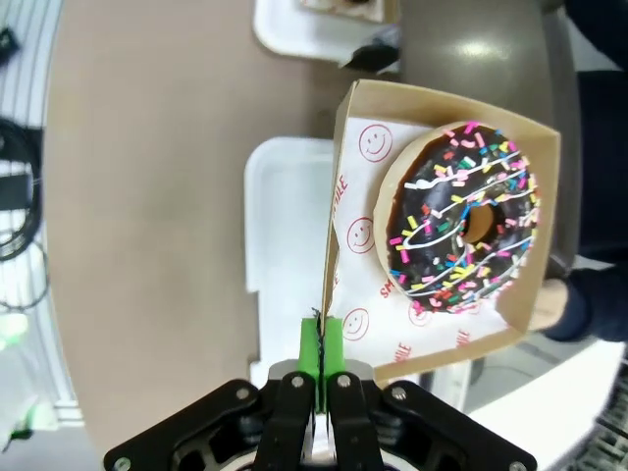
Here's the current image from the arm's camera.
Input: What depth would a depth sensor at the camera report for point (571, 424)?
A) 0.55 metres
B) 1.04 metres
Output: B)
Input: Give the depth of point (252, 402) relative to the camera.
A) 0.17 metres
B) 0.32 metres
C) 0.09 metres
D) 0.05 metres
Output: C)
Input: Based on this photo, what's the distance between point (260, 398) and point (130, 270)?
A) 0.66 metres
B) 0.35 metres
C) 2.31 metres
D) 1.24 metres
Output: B)
Input: From the camera, how far is point (296, 287)?
A) 0.46 metres
B) 0.91 metres
Output: A)
Input: Point (449, 442) further away than point (182, 396)?
A) Yes
B) No
Output: B)
Input: Depth to point (260, 398), please.
A) 0.21 metres
B) 0.10 metres
C) 0.44 metres
Output: B)
